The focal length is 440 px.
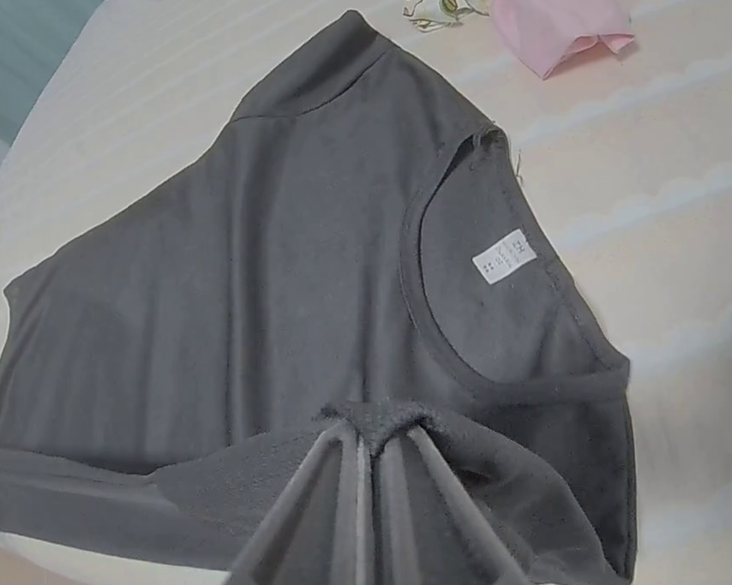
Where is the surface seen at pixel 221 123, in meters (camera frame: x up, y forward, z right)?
(0.173, 0.428, -0.153)

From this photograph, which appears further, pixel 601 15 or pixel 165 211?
pixel 165 211

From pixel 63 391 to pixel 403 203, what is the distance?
0.352m

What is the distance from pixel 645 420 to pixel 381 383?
13.2cm

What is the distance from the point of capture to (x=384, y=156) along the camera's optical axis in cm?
30.4

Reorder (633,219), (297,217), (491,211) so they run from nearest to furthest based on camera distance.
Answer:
1. (633,219)
2. (491,211)
3. (297,217)

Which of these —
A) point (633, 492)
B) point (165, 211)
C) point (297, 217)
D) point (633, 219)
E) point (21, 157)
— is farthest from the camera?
point (21, 157)

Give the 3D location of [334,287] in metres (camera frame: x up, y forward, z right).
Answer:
(0.003, 0.284, -0.020)

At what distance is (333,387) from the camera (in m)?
0.258

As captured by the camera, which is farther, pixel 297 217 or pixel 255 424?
pixel 297 217

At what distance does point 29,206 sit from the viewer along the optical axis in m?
0.616

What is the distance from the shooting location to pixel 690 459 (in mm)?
170

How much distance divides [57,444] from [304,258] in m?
0.281

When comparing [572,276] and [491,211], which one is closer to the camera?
[572,276]

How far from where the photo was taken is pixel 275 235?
0.325 metres

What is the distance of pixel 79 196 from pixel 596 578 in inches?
25.51

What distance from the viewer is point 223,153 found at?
375 mm

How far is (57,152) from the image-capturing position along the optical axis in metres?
0.651

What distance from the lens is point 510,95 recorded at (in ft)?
0.919

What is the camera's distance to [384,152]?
0.305 metres

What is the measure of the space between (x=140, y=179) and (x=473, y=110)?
15.01 inches

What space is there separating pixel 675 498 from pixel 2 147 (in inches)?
121.15

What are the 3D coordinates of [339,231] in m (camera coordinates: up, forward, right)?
(0.041, 0.299, -0.018)
